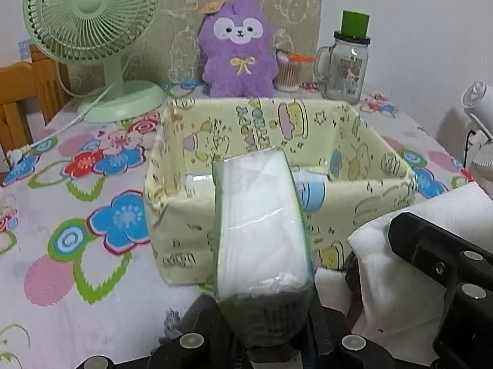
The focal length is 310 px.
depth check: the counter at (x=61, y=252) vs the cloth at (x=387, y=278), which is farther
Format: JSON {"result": "counter"}
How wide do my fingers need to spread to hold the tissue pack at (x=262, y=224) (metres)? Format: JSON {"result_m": 0.022}
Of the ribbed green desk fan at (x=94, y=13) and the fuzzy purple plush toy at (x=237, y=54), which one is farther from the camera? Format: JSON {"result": "fuzzy purple plush toy"}
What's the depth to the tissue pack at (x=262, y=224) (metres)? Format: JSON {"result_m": 0.080}
